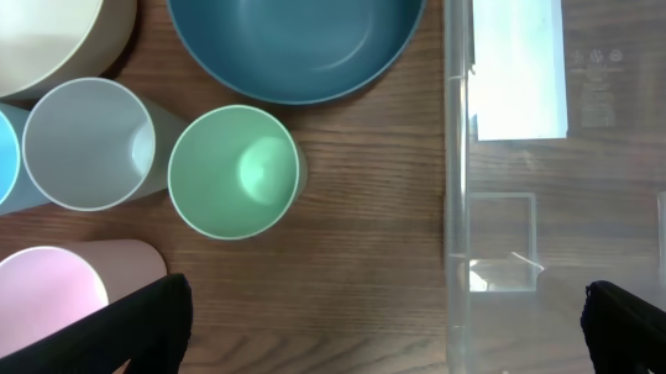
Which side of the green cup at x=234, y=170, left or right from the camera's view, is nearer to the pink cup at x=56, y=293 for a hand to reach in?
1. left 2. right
1
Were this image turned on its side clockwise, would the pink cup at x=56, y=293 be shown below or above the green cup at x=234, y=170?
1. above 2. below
1
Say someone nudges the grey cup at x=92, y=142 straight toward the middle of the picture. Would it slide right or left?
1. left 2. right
2
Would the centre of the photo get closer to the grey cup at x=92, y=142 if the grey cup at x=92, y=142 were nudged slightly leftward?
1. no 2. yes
1
